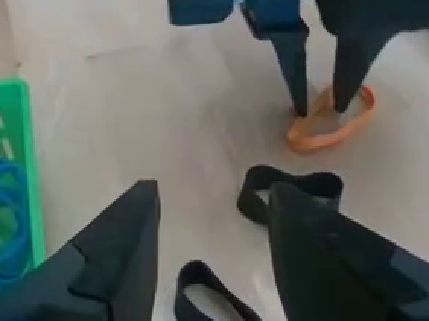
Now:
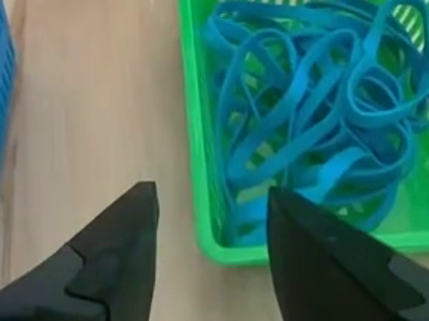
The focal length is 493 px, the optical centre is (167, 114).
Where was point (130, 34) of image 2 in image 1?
out of view
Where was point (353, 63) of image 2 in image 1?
out of view
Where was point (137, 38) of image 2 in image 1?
out of view
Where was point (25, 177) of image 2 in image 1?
out of view
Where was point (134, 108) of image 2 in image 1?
out of view
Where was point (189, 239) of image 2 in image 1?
out of view
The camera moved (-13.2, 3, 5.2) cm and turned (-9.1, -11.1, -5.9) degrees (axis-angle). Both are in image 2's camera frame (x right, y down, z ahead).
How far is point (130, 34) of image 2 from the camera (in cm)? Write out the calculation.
Match in image 1: out of view, so can't triangulate
Depth ~ 25.8 cm
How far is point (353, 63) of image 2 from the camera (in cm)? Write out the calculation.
Match in image 1: out of view, so can't triangulate
Depth ~ 18.7 cm
